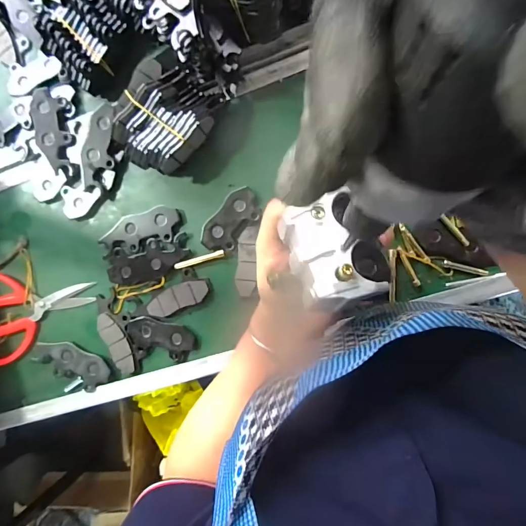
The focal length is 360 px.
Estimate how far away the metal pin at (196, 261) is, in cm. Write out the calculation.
Opposite edges: (173, 267), (224, 252)
Actual span ≈ 5.6 cm
Span in pixels = √((224 − 173)² + (267 − 252)²) = 53 px
Depth = focal length × actual span / span in pixels = 360 × 5.6 / 53 = 38.0 cm
